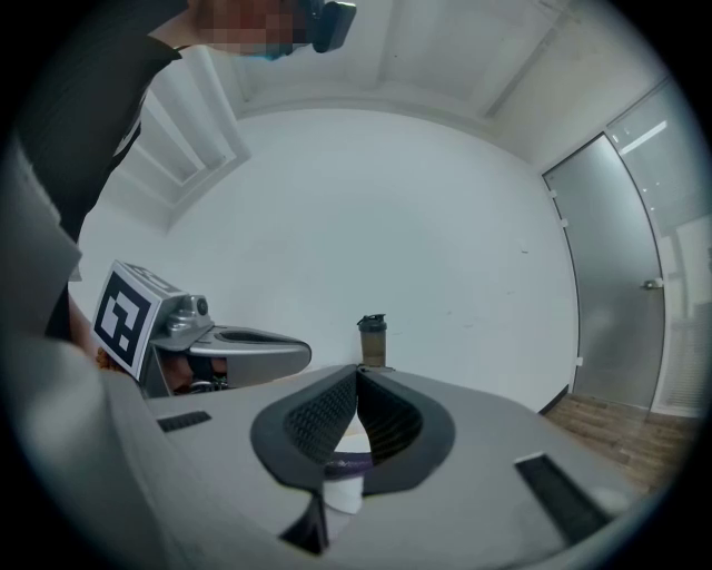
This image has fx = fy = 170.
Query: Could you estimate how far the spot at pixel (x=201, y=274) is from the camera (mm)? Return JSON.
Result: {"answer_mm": 652}
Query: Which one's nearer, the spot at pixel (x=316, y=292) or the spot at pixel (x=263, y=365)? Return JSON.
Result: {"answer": "spot at pixel (x=263, y=365)"}
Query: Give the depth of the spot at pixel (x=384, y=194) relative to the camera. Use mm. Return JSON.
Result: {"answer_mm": 805}
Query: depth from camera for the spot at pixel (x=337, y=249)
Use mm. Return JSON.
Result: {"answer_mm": 737}
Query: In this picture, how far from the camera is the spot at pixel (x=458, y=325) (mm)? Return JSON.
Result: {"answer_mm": 763}
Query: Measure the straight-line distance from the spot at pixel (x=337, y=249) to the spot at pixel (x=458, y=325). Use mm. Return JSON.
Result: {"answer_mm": 708}
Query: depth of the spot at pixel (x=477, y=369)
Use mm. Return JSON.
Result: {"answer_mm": 746}
